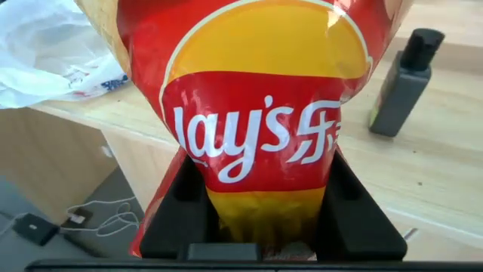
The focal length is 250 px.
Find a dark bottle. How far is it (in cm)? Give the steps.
Position in the image: (404, 83)
Edges: (380, 134), (431, 30)
Span in the image = sqrt((431 - 380)^2 + (134 - 30)^2) = 116 px
Real span: about 13.3 cm
Depth = focal length * real span / span in the image = 250 * 13.3 / 116 = 28.7 cm
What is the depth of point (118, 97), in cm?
42.2
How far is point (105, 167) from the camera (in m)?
1.359
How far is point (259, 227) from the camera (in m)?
0.082
